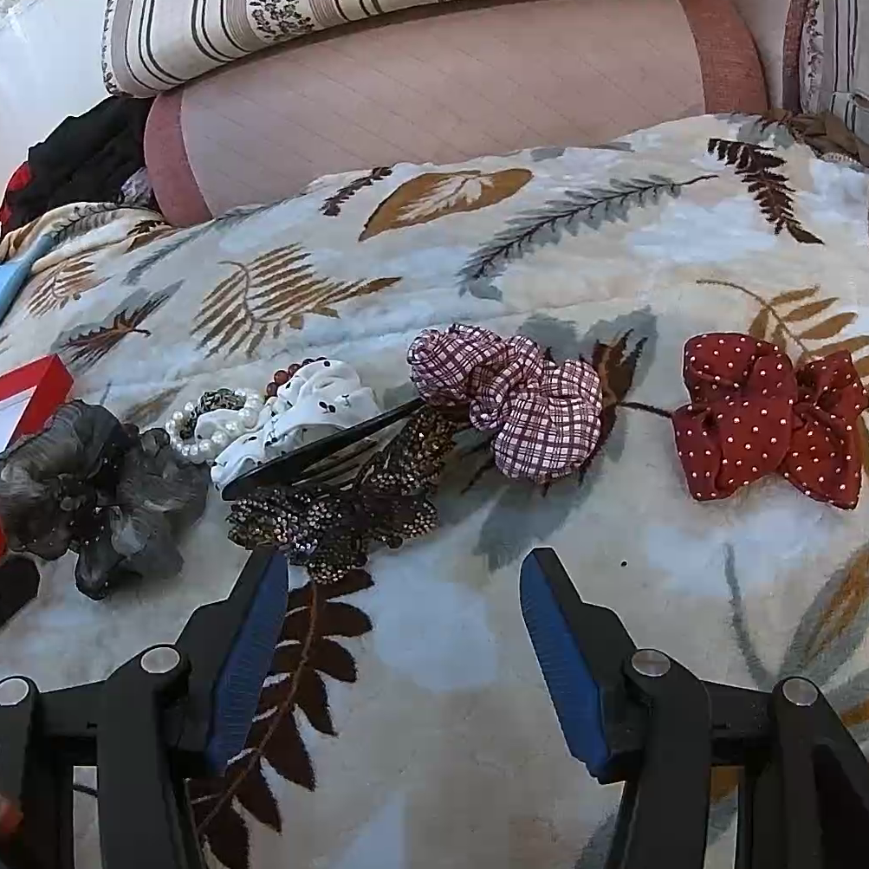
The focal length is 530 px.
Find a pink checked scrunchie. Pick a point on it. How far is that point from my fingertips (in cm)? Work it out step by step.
Where the fingertips would meet: at (407, 565), depth ≈ 12.9 cm
Pink checked scrunchie: at (543, 405), depth ≈ 20.0 cm
Forward = object depth − fingertip depth = 20.0 − 12.9 = 7.1 cm
Right of the fingertips ≈ 5.3 cm
Down from the fingertips ≈ -4.2 cm
Total distance = √(forward² + right² + down²) = √(7.1² + 5.3² + (-4.2)²) = 9.8 cm
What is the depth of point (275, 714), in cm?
16.3
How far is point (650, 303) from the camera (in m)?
0.268
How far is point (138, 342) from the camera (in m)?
0.380
